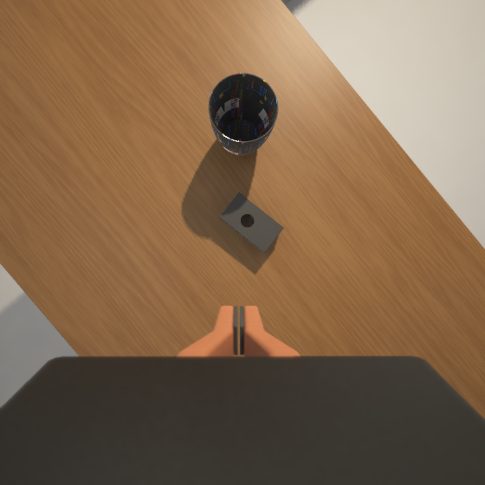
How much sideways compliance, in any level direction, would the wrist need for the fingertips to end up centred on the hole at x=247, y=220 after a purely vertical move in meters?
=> 0.086
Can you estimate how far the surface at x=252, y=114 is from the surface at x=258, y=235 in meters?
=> 0.200
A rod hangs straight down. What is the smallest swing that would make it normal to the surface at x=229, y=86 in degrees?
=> 88
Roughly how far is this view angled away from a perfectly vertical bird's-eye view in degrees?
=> 3
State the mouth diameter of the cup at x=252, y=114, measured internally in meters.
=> 0.092
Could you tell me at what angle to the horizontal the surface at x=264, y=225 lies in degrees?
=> 0
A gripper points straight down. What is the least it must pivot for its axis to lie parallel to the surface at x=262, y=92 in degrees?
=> 2
